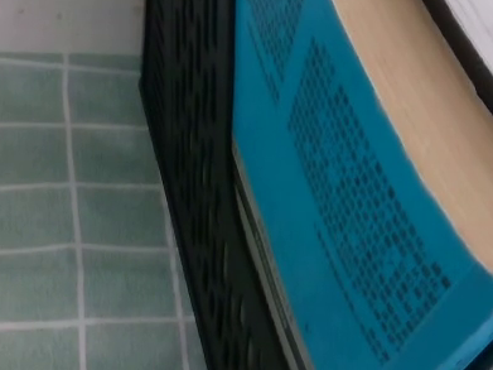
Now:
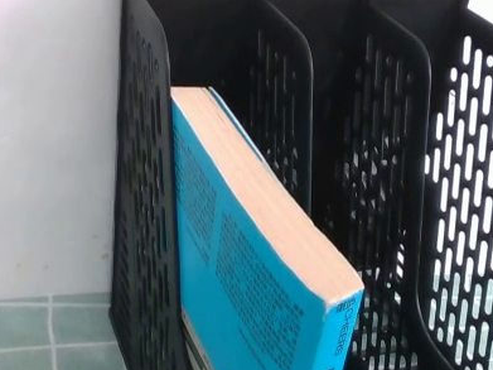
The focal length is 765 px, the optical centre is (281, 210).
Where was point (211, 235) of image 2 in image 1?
[287, 62]
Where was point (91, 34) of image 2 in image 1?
out of view
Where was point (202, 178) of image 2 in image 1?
out of view
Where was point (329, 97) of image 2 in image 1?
out of view
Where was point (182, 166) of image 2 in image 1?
out of view
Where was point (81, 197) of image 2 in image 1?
out of view
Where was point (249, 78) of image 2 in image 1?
out of view
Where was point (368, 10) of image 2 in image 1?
out of view
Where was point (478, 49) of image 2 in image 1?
out of view
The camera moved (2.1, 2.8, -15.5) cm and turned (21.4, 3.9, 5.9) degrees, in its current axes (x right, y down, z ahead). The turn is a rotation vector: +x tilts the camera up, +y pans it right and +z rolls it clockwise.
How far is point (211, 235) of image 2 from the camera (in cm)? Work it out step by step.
Same point in image 1: (287, 62)
Lens distortion: small
Without the rotation = (287, 62) rotated by (-21.4, -3.9, -5.9) degrees = (234, 354)
Parallax in y = 354 − 235 = 119 px
Pixels from centre = 354 − 210 = 144 px
Depth = (focal length × move down − pixels from centre × move ahead) ÷ parallax = (765 × 2.8 − 144 × (-15.5)) ÷ 119 = (2142 − (-2232)) ÷ 119 = 4374 ÷ 119 = 36.8 cm
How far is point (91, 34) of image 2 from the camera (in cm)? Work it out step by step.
Same point in image 1: out of view, so can't triangulate
Depth ≈ 49.6 cm
